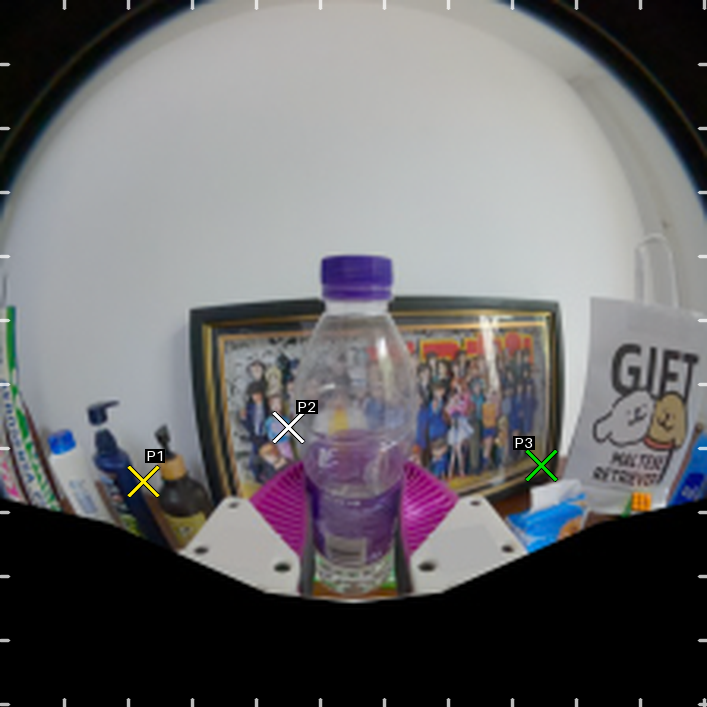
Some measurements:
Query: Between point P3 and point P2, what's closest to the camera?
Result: Point P2.
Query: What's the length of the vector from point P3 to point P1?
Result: 77.5 cm.
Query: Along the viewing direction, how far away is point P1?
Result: 37.3 cm.
